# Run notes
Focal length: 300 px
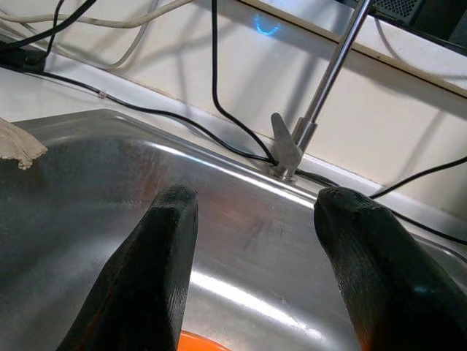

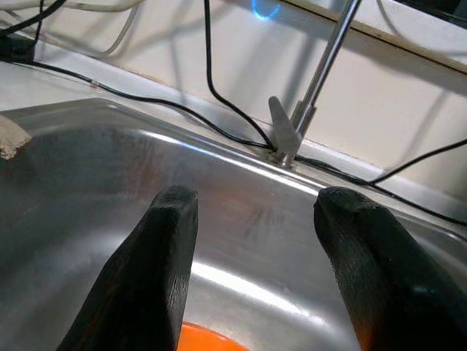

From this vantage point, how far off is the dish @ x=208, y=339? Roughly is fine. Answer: about 26 cm
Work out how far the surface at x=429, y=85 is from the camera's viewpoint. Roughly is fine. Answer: about 43 cm
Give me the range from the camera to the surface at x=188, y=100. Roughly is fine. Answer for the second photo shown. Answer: about 48 cm
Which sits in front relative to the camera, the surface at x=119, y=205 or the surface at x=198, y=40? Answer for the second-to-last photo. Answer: the surface at x=119, y=205
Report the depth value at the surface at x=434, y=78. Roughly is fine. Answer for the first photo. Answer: about 41 cm
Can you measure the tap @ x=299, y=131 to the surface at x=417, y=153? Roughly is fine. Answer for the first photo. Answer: about 21 cm
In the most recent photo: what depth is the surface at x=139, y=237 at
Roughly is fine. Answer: about 7 cm
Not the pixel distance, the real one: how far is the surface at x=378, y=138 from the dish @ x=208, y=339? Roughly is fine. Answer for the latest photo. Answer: about 38 cm
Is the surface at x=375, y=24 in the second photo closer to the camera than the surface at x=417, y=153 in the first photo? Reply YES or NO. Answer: YES
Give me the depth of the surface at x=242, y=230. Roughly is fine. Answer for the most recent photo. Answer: about 42 cm
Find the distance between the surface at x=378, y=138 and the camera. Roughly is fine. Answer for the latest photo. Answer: about 46 cm
